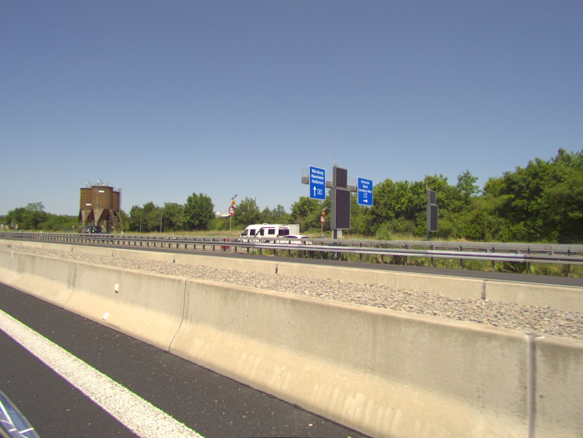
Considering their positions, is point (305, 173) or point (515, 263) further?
point (305, 173)

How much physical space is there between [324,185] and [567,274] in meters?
28.3

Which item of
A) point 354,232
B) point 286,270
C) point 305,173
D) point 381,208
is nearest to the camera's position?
point 286,270

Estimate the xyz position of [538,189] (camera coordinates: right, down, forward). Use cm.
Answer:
(2954, -343, 4397)

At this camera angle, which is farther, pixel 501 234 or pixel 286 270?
pixel 501 234

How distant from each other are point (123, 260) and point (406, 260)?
13.7 m

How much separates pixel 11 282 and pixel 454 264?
60.1 feet

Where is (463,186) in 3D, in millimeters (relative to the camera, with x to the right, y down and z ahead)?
(25792, -4738, 54875)

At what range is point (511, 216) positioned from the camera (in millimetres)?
46534

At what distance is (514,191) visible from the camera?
158 ft

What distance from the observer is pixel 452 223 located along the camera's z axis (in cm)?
5415

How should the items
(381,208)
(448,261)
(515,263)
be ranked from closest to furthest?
(515,263), (448,261), (381,208)

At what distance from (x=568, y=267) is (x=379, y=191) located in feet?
169

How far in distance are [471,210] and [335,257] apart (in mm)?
38710

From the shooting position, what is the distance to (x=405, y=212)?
63.0m

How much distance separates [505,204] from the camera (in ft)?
160

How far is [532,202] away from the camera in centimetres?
4416

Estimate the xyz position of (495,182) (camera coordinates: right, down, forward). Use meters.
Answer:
(30.02, -5.24, 54.01)

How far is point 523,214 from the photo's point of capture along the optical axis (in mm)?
45461

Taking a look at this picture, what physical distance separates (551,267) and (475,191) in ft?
141

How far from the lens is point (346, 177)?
23.2 m

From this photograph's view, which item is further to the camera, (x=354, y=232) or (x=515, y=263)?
(x=354, y=232)

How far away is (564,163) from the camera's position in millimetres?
44149
